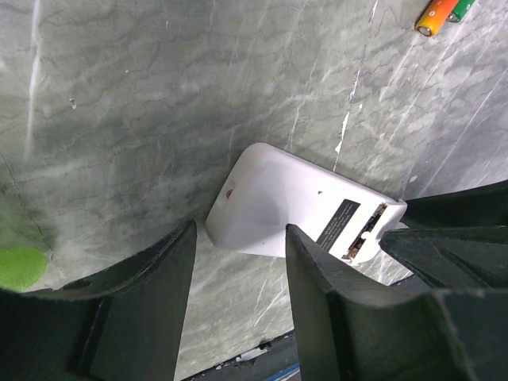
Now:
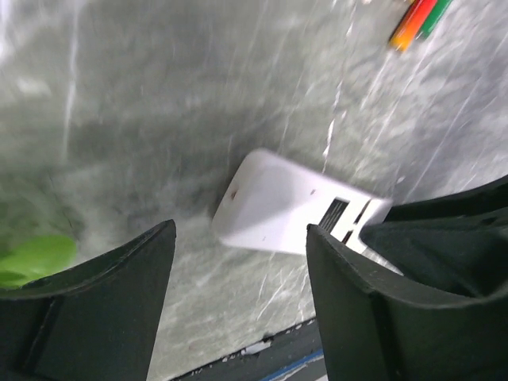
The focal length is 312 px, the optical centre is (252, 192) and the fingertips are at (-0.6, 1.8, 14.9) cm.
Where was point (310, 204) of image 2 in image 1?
[317, 205]
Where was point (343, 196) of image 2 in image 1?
[353, 197]
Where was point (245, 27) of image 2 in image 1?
out of view
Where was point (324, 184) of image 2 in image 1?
[332, 184]
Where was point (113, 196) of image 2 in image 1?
[92, 198]
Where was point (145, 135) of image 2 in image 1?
[131, 126]
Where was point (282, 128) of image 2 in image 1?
[291, 120]
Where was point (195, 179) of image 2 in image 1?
[190, 178]
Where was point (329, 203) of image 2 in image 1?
[338, 205]
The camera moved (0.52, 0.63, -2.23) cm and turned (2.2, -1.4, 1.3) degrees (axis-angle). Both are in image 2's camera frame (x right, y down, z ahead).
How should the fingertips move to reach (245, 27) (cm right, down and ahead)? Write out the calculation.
Match in image 1: out of view, so can't triangulate
Depth by eye ≈ 13.6 cm
Right of the camera = (x − centre x) × depth / focal length = (245 − 252) × 13.6 / 312 = -0.3 cm
Down from the camera = (y − centre y) × depth / focal length = (27 − 192) × 13.6 / 312 = -7.2 cm
Offset = (right, down, depth) − fingertips = (-0.3, -7.2, 13.6) − (-0.6, 1.8, 14.9) = (0.3, -9.0, -1.3) cm
Between the fingers? no
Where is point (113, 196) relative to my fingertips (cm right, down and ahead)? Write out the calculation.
Match in image 1: (92, 198)
Lens distortion: small
Corrected for the turn = (92, 198) rotated by (-2.2, 1.4, -1.3) degrees = (102, 213)
Parallax in y = 213 − 196 = 17 px
Pixels from centre = 213 − 192 = 21 px
Depth = (focal length × move down − pixels from centre × move ahead) / parallax = (312 × 0.63 − 21 × (-2.23)) / 17 = (196.56 − (-46.83)) / 17 = 243.39 / 17 = 14.3 cm
Right of the camera = (x − centre x) × depth / focal length = (113 − 252) × 14.3 / 312 = -6.4 cm
Down from the camera = (y − centre y) × depth / focal length = (196 − 192) × 14.3 / 312 = 0.2 cm
Offset = (right, down, depth) − fingertips = (-6.4, 0.2, 14.3) − (-0.6, 1.8, 14.9) = (-5.8, -1.6, -0.6) cm
Between the fingers? no
